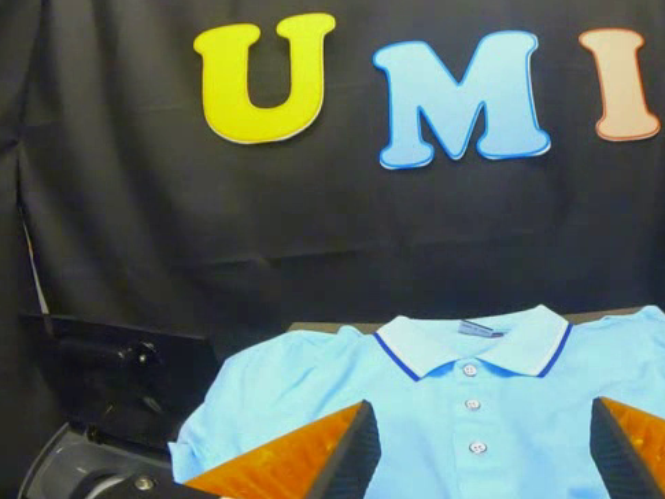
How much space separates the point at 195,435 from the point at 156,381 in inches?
9.84

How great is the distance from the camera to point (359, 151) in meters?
0.914

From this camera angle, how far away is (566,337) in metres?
0.293

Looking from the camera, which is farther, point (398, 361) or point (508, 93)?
point (508, 93)

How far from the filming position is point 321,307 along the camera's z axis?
980 millimetres

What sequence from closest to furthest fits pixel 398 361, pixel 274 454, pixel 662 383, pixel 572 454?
pixel 274 454 < pixel 572 454 < pixel 662 383 < pixel 398 361

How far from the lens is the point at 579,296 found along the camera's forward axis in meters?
0.880

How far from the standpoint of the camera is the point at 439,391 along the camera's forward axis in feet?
0.882

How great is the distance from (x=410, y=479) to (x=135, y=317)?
94.6 centimetres

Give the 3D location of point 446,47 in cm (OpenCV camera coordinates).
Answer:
(21.1, -48.7, 83.3)

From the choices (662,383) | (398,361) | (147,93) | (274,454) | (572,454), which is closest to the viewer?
(274,454)

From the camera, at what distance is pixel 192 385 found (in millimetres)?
460

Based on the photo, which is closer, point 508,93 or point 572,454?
point 572,454

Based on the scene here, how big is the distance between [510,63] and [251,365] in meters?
0.831

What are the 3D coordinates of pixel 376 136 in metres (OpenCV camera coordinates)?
(0.083, -0.266, 0.903)

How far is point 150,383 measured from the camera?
0.478 meters

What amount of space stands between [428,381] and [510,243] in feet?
2.241

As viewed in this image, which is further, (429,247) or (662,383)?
(429,247)

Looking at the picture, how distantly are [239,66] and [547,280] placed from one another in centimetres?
87.3

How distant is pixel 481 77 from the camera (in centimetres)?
82.3

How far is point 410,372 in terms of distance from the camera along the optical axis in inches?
11.80

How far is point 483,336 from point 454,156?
61.9 cm

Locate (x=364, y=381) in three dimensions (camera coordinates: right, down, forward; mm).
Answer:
(17, 103, 296)
